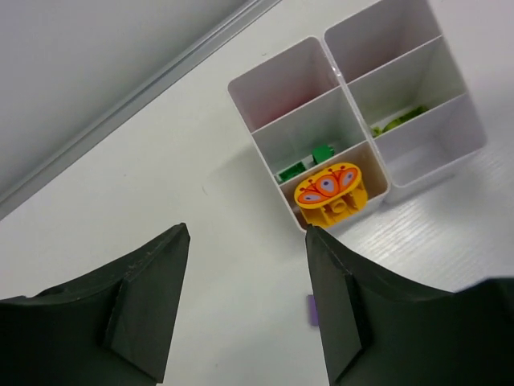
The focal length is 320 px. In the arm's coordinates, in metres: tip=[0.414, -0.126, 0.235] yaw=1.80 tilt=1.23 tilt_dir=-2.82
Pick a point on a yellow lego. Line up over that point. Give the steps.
Yellow lego: at (332, 195)
Going straight down, the gripper lands at: (305, 275)
Gap right in the image ≈ 0.039 m
Gap up in the image ≈ 0.058 m
Image right, in the arm's axes = (cos(yaw), sin(yaw)) = (cos(1.80), sin(1.80)) = (-0.227, 0.974)
Image up, in the arm's axes = (-sin(yaw), cos(yaw)) = (-0.974, -0.227)
Move = gap right × image right + gap up × image up = 0.039 × (-0.227, 0.974) + 0.058 × (-0.974, -0.227) = (-0.065, 0.025) m
Goal = tip + move = (0.414, -0.126) + (-0.065, 0.025) = (0.349, -0.101) m
Length of the move = √((-0.065)² + 0.025²) = 0.070 m
Lined up before moving (within 0.02 m)? 0.070 ≥ 0.02, so no
